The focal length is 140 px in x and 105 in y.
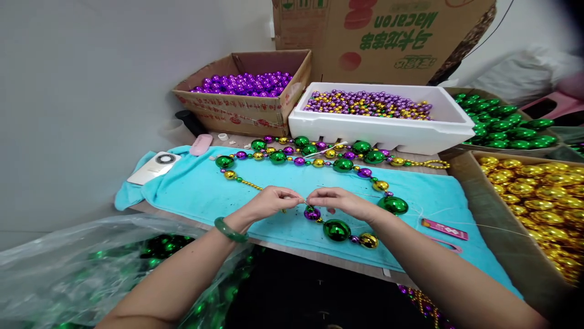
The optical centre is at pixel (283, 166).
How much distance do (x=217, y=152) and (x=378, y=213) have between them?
1.756 ft

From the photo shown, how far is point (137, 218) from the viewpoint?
349 mm

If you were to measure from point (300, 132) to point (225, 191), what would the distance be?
370 mm

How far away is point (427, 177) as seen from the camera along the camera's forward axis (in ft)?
1.396

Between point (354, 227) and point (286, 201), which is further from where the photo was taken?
point (354, 227)

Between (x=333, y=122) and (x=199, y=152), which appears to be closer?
(x=333, y=122)

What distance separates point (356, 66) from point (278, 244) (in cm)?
94.8

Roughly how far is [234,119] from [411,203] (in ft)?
2.102

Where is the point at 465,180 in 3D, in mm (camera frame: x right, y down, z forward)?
(512, 54, 403)

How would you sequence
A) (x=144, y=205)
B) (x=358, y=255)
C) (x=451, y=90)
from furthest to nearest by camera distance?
(x=451, y=90) → (x=144, y=205) → (x=358, y=255)

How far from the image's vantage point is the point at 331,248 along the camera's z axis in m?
0.319

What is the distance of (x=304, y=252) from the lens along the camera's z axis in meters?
0.318

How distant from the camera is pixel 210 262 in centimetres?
21.3

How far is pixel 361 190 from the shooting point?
1.347 ft

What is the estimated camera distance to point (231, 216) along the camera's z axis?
24.3 centimetres

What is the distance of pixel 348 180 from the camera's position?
17.15 inches

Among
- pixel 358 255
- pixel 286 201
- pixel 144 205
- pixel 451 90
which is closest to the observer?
pixel 286 201

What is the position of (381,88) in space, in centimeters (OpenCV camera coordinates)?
(39.1, -41.0, 57.4)

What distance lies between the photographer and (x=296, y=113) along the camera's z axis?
466mm

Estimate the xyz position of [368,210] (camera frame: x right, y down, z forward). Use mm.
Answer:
(140, 98, 237)

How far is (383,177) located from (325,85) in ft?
1.760

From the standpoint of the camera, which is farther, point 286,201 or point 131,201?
point 131,201

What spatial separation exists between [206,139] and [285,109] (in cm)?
35.7
